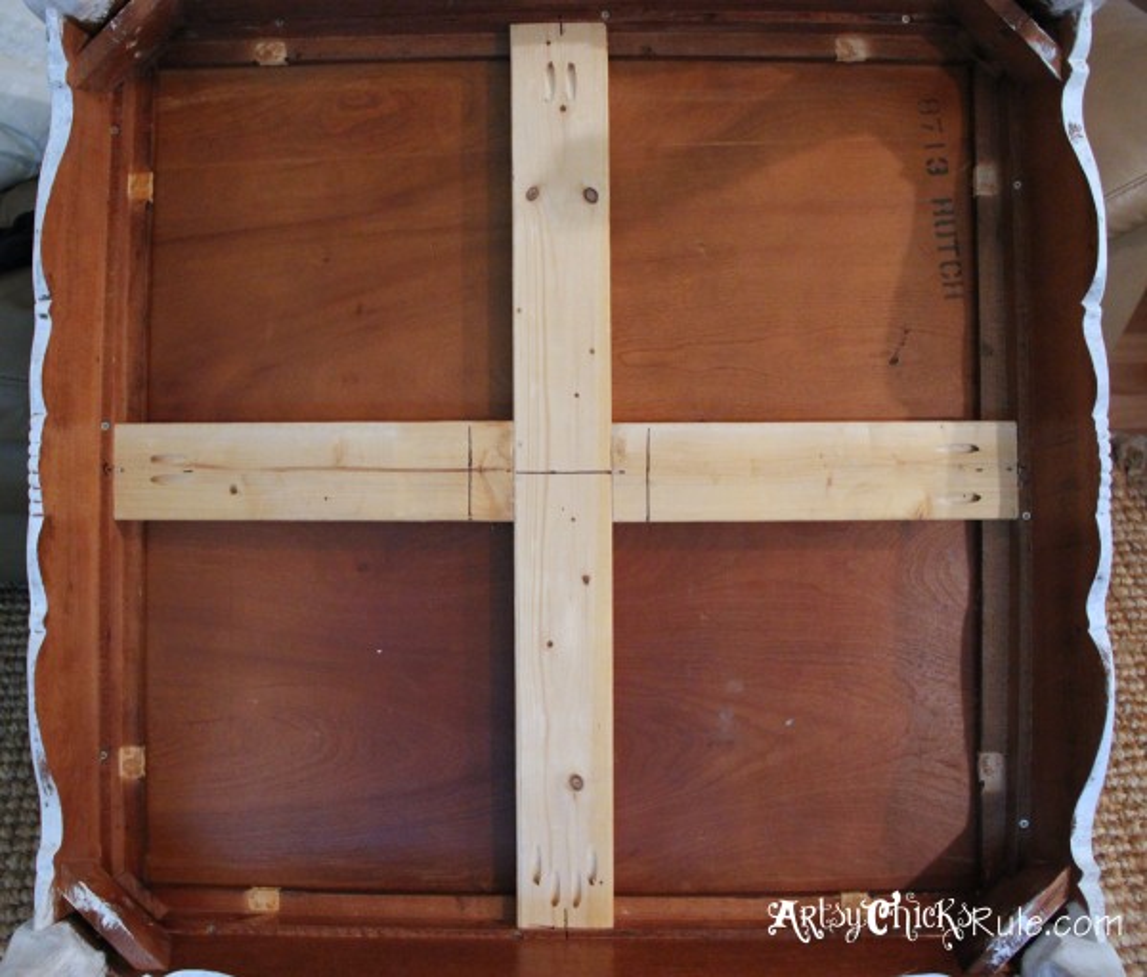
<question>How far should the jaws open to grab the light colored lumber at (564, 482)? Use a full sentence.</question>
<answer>To grasp the light colored lumber at (564, 482), the gripper must open about 0.08 metres.</answer>
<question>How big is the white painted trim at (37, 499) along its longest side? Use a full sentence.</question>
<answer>Along its longest axis, the white painted trim at (37, 499) measures 0.81 metres.</answer>
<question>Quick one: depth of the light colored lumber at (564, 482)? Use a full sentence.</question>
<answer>In camera coordinates, the light colored lumber at (564, 482) has a depth of 1.26 metres.</answer>
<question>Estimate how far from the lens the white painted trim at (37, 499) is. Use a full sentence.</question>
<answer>The distance from the camera to the white painted trim at (37, 499) comes out to 1.21 metres.</answer>
